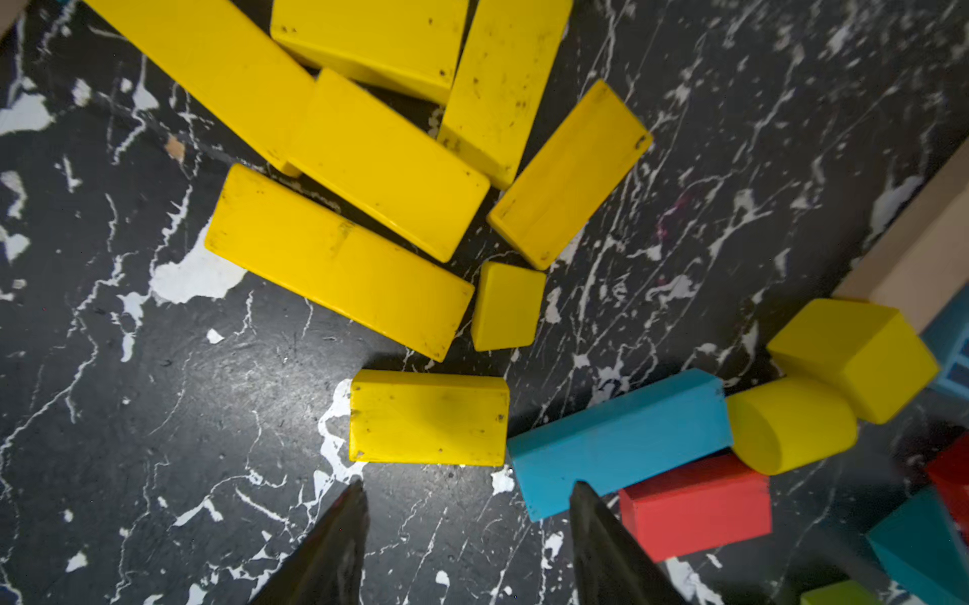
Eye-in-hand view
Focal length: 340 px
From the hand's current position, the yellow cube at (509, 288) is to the right.
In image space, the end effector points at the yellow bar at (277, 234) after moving up.
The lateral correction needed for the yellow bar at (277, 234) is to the left.
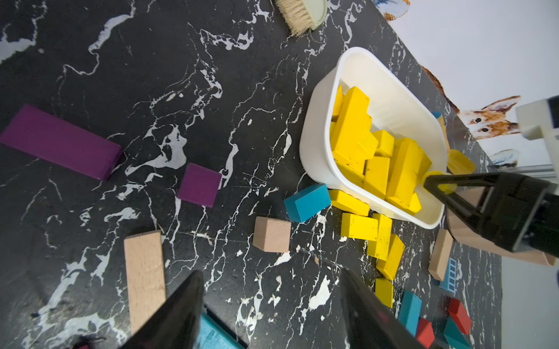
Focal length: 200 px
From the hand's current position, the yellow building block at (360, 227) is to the right.
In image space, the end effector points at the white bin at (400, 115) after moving up.
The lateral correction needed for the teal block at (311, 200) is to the right.
